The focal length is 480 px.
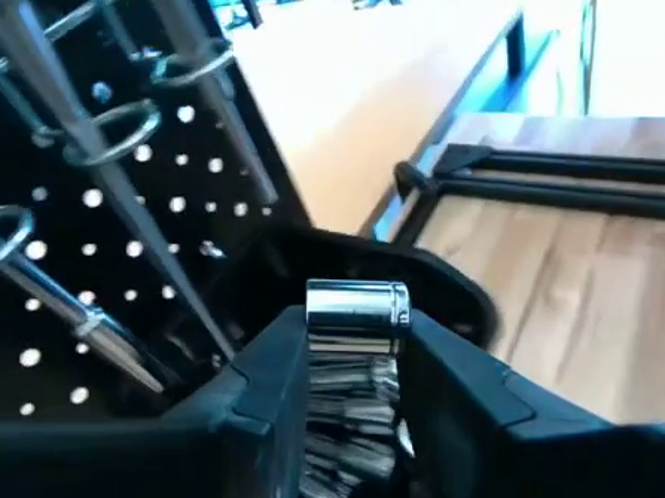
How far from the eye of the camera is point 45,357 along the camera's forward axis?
155 millimetres

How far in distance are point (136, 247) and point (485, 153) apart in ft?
1.733

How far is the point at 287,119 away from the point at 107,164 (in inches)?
32.41

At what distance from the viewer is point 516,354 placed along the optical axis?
17.24 inches

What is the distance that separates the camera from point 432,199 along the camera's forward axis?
614 millimetres

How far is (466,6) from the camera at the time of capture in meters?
1.022

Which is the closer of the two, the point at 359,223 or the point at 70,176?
the point at 70,176

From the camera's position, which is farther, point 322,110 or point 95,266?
point 322,110

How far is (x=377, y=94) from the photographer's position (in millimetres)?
864

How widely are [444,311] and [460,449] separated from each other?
9.5 centimetres

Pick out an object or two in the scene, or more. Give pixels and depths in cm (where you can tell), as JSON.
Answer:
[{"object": "small shiny socket", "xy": [356, 305], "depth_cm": 9.7}, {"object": "black bin", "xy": [341, 272]}]

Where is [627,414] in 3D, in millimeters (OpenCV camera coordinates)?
(226, 127, 376)

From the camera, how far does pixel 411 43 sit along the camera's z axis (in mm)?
966

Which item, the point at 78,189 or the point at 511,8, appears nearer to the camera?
the point at 78,189

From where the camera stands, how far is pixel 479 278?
510mm

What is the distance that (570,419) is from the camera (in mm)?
62

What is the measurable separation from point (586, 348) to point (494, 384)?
1.329 ft

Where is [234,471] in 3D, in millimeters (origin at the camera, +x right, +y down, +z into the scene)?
(-7, 17, 36)
